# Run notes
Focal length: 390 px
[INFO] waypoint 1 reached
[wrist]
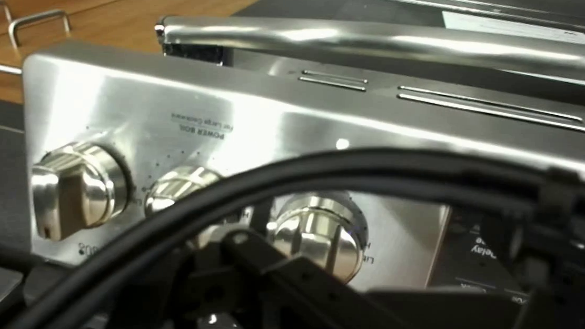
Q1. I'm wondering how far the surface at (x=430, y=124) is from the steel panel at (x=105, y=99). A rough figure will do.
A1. Around 173 millimeters.

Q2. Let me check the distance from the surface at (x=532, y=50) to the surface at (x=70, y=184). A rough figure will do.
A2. Around 292 millimeters.

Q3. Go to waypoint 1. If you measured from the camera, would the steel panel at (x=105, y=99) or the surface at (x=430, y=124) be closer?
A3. The surface at (x=430, y=124).

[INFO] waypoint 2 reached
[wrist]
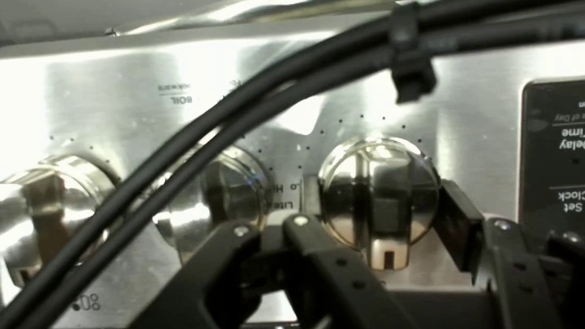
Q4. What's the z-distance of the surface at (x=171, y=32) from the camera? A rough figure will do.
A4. Around 168 millimeters.

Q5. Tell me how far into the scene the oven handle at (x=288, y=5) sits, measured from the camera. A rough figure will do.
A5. Around 253 millimeters.

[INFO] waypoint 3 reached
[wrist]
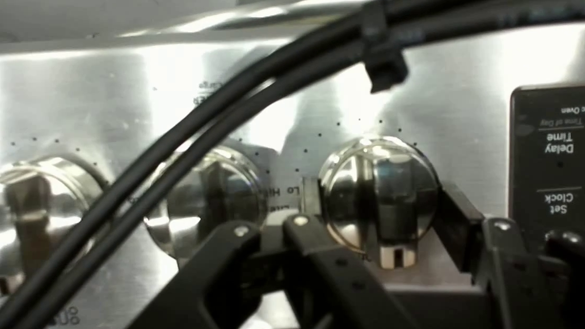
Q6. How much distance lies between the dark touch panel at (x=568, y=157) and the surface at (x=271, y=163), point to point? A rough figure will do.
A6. Around 134 millimeters.

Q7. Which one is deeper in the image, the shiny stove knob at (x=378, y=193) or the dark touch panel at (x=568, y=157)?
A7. The dark touch panel.

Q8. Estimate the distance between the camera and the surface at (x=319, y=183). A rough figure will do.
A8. Around 162 millimeters.

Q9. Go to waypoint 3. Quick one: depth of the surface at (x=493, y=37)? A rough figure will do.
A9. Around 159 millimeters.

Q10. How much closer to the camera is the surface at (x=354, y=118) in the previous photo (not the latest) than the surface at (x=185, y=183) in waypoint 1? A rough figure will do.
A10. 38 millimeters.

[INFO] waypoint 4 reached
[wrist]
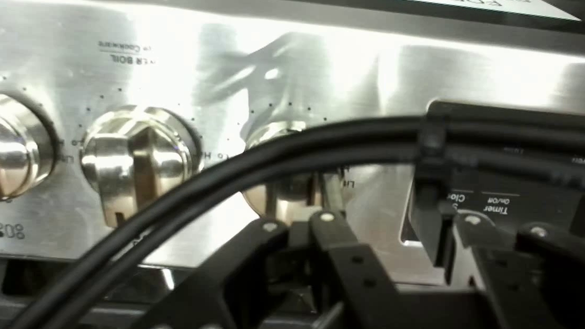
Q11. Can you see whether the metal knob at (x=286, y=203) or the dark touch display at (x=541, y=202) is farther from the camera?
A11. The dark touch display.

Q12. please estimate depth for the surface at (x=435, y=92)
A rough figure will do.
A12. Around 180 millimeters.

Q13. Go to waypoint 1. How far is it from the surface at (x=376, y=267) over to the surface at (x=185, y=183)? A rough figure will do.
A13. Around 112 millimeters.

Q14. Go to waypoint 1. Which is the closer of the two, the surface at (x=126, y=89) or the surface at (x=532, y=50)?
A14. The surface at (x=126, y=89).

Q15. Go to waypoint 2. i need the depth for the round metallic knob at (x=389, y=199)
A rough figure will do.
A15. Around 141 millimeters.

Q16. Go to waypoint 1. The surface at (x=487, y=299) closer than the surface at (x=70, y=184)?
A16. Yes.

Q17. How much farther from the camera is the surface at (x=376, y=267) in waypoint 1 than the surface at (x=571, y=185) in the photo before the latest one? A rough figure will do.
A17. 37 millimeters.

